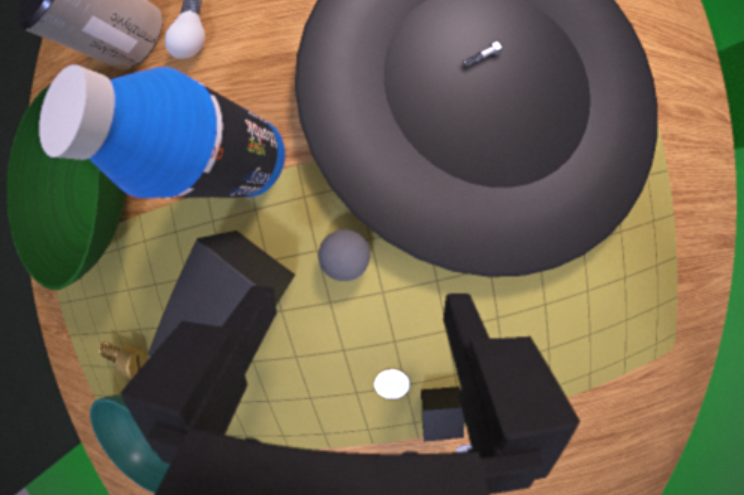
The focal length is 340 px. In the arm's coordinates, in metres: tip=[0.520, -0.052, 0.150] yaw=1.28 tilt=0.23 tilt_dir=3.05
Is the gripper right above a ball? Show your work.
Ball: at (343, 254)
Going straight down, the gripper lands at: (371, 273)
Gap right in the image ≈ -0.013 m
Gap up in the image ≈ 0.017 m
Image right, in the arm's axes = (cos(yaw), sin(yaw)) = (cos(1.28), sin(1.28)) = (0.287, 0.958)
Image up, in the arm's axes = (-sin(yaw), cos(yaw)) = (-0.958, 0.287)
Move = gap right × image right + gap up × image up = -0.013 × (0.287, 0.958) + 0.017 × (-0.958, 0.287) = (-0.020, -0.008) m
Goal = tip + move = (0.520, -0.052) + (-0.020, -0.008) = (0.500, -0.060) m
Distance to move = √((-0.020)² + (-0.008)²) = 0.022 m
Lined up (within 0.02 m)? 0.022 ≥ 0.02, so no
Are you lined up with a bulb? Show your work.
Bulb: at (186, 30)
Going straight down, the gripper lands at: (371, 273)
Gap right in the image ≈ -0.140 m
Gap up in the image ≈ 0.170 m
Image right, in the arm's axes = (cos(yaw), sin(yaw)) = (cos(1.28), sin(1.28)) = (0.287, 0.958)
Image up, in the arm's axes = (-sin(yaw), cos(yaw)) = (-0.958, 0.287)
Move = gap right × image right + gap up × image up = -0.140 × (0.287, 0.958) + 0.170 × (-0.958, 0.287) = (-0.203, -0.085) m
Goal = tip + move = (0.520, -0.052) + (-0.203, -0.085) = (0.317, -0.137) m
Distance to move = √((-0.203)² + (-0.085)²) = 0.220 m
Lined up (within 0.02 m)? 0.220 ≥ 0.02, so no
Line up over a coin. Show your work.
Coin: at (391, 383)
Going straight down, the gripper lands at: (371, 273)
Gap right in the image ≈ 0.016 m
Gap up in the image ≈ -0.082 m
Image right, in the arm's axes = (cos(yaw), sin(yaw)) = (cos(1.28), sin(1.28)) = (0.287, 0.958)
Image up, in the arm's axes = (-sin(yaw), cos(yaw)) = (-0.958, 0.287)
Move = gap right × image right + gap up × image up = 0.016 × (0.287, 0.958) + (-0.082) × (-0.958, 0.287) = (0.083, -0.008) m
Goal = tip + move = (0.520, -0.052) + (0.083, -0.008) = (0.603, -0.060) m
Distance to move = √(0.083² + (-0.008)²) = 0.083 m
Lined up before the move (within 0.02 m)? 0.083 ≥ 0.02, so no
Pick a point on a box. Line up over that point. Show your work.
Box: at (219, 281)
Going straight down, the gripper lands at: (371, 273)
Gap right in the image ≈ -0.082 m
Gap up in the image ≈ 0.001 m
Image right, in the arm's axes = (cos(yaw), sin(yaw)) = (cos(1.28), sin(1.28)) = (0.287, 0.958)
Image up, in the arm's axes = (-sin(yaw), cos(yaw)) = (-0.958, 0.287)
Move = gap right × image right + gap up × image up = -0.082 × (0.287, 0.958) + 0.001 × (-0.958, 0.287) = (-0.024, -0.078) m
Goal = tip + move = (0.520, -0.052) + (-0.024, -0.078) = (0.496, -0.130) m
Distance to move = √((-0.024)² + (-0.078)²) = 0.082 m
Lined up before the move (within 0.02 m)? 0.082 ≥ 0.02, so no
